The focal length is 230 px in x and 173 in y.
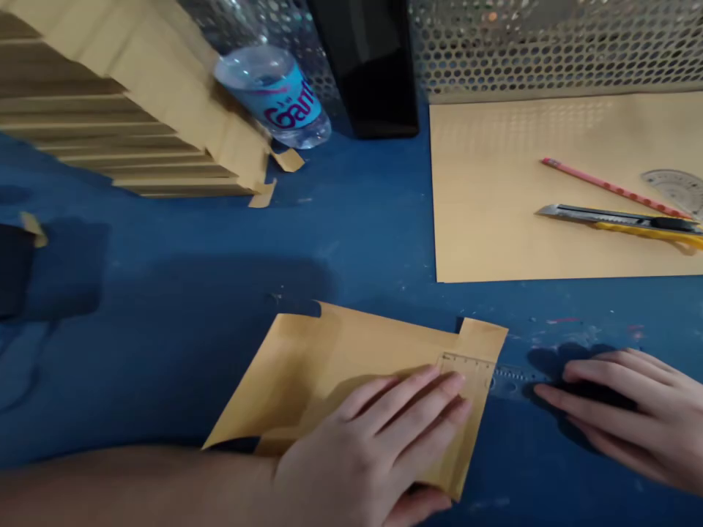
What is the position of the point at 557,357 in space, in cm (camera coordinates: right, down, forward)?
(17.5, 11.1, 15.8)

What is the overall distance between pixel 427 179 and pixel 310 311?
0.225 metres

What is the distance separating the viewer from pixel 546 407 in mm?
151

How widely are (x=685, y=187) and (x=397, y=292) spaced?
344 mm

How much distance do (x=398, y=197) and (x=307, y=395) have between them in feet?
0.885

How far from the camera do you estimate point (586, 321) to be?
0.155 meters

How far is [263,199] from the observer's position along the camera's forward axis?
318mm

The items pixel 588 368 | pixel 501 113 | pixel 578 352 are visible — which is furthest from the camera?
pixel 501 113

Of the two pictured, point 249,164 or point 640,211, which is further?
point 249,164

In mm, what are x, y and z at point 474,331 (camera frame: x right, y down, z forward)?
(107, 81, 186)

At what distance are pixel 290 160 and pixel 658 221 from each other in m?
0.410

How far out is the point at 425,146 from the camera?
27.3cm

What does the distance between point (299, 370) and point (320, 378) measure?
21 mm

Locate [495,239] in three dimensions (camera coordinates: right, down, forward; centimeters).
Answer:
(14.2, -3.3, 20.6)

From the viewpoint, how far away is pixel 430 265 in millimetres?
225

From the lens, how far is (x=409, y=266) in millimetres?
233

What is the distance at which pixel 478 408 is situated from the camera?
6.72 inches

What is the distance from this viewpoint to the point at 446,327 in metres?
0.201

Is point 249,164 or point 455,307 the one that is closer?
point 455,307

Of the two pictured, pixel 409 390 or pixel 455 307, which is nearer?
pixel 409 390

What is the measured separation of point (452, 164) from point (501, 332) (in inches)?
9.72

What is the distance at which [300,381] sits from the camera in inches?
9.36

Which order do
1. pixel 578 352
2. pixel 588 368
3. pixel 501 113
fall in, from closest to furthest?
1. pixel 588 368
2. pixel 578 352
3. pixel 501 113
